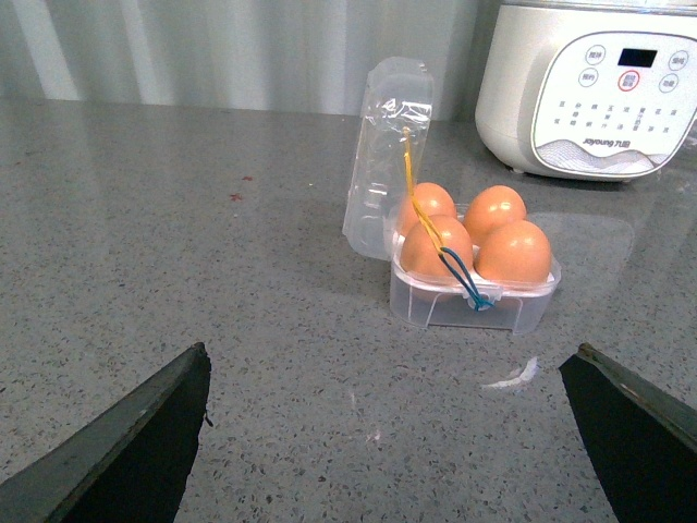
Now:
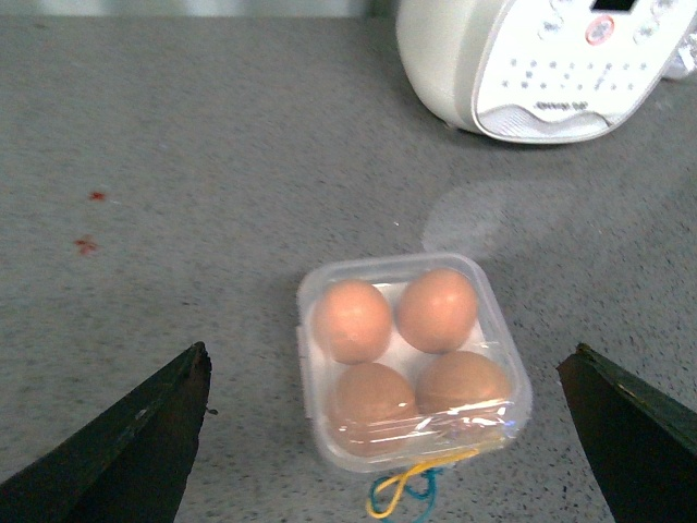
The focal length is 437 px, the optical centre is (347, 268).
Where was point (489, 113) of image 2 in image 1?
[546, 147]
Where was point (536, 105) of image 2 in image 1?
[585, 141]
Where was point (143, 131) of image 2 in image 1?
[283, 155]
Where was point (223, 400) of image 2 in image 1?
[320, 272]
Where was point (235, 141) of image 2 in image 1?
[347, 164]
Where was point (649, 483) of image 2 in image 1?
on the gripper
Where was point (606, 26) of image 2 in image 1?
[633, 77]
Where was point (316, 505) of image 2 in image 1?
[383, 331]
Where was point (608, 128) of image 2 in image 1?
[653, 166]
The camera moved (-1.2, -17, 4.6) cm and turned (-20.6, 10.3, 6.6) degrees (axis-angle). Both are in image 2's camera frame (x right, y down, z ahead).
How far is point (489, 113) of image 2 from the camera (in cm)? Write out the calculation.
Same point in image 1: (546, 147)
Lens distortion: small
Without the rotation = (546, 147) rotated by (20.6, -10.3, -6.6) degrees = (459, -57)
Disparity in y = -57 - 113 = -170 px
Pixels from centre = -57 - 268 = -325 px
Depth = (focal length * move down - pixels from centre * move ahead) / disparity = (437 * (-17) - (-325) * 4.6) / (-170) = (-7429 - (-1495)) / (-170) = -5934 / (-170) = 34.9 cm
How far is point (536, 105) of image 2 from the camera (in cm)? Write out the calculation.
Same point in image 1: (585, 141)
Lens distortion: small
Without the rotation = (585, 141) rotated by (20.6, -10.3, -6.6) degrees = (500, -66)
Disparity in y = -66 - 105 = -171 px
Pixels from centre = -66 - 268 = -334 px
Depth = (focal length * move down - pixels from centre * move ahead) / disparity = (437 * (-17) - (-334) * 4.6) / (-171) = (-7429 - (-1536.4)) / (-171) = -5892.6 / (-171) = 34.5 cm
